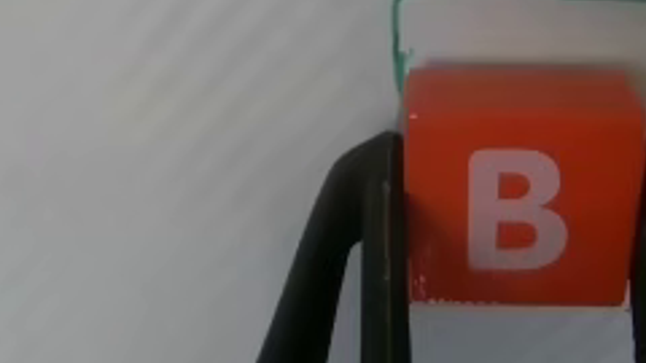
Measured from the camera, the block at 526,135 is 11 centimeters away.
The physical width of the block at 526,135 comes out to 3 centimeters.
